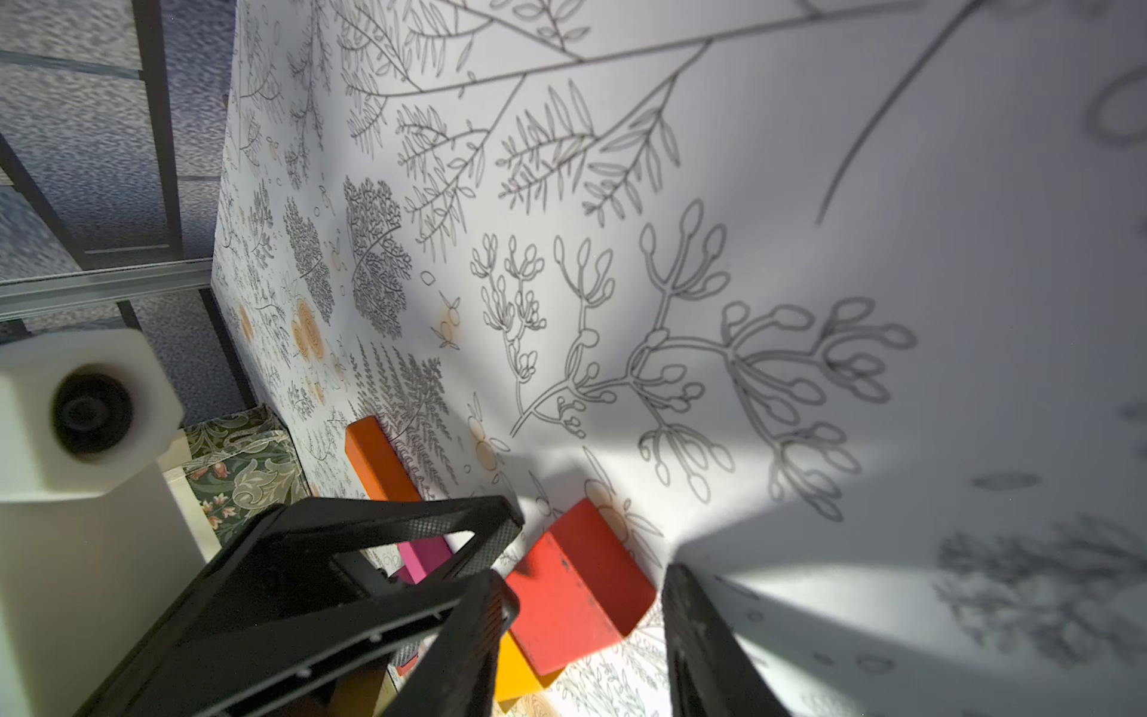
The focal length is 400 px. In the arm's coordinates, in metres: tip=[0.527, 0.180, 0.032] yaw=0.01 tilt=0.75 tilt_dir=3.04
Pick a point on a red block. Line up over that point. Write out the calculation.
Red block: at (583, 588)
Spot straight below the gripper: (591, 580)
Error right in the image ≈ -0.001 m
Error up in the image ≈ -0.002 m
Image right, in the arm's axes = (cos(yaw), sin(yaw)) = (cos(0.01), sin(0.01)) = (1.000, 0.010)
Image up, in the arm's axes = (-sin(yaw), cos(yaw)) = (-0.010, 1.000)
Move = error right × image right + error up × image up = -0.001 × (1.000, 0.010) + (-0.002) × (-0.010, 1.000) = (-0.001, -0.002) m
Goal = tip + move = (0.527, 0.180) + (-0.001, -0.002) = (0.526, 0.178) m
Distance to move = √((-0.001)² + (-0.002)²) = 0.002 m
Already lined up (within 0.02 m)? 0.002 < 0.02, so yes
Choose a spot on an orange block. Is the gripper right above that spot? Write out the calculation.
Orange block: at (372, 456)
Spot straight below the gripper: (591, 580)
Error right in the image ≈ -0.149 m
Error up in the image ≈ -0.039 m (measured parallel to the ground, though from here the point appears above the landing spot)
Image right, in the arm's axes = (cos(yaw), sin(yaw)) = (cos(0.01), sin(0.01)) = (1.000, 0.010)
Image up, in the arm's axes = (-sin(yaw), cos(yaw)) = (-0.010, 1.000)
Move = error right × image right + error up × image up = -0.149 × (1.000, 0.010) + (-0.039) × (-0.010, 1.000) = (-0.149, -0.040) m
Goal = tip + move = (0.527, 0.180) + (-0.149, -0.040) = (0.378, 0.140) m
Distance to move = √((-0.149)² + (-0.040)²) = 0.154 m
Lined up (within 0.02 m)? 0.154 ≥ 0.02, so no
